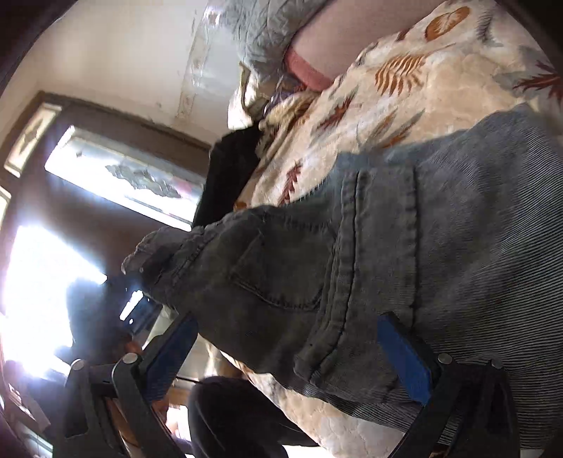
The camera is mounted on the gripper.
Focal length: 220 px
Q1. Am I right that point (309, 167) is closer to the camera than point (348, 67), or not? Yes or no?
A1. Yes

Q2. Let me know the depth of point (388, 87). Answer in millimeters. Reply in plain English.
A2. Looks like 216 mm.

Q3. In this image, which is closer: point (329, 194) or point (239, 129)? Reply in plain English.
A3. Point (329, 194) is in front.

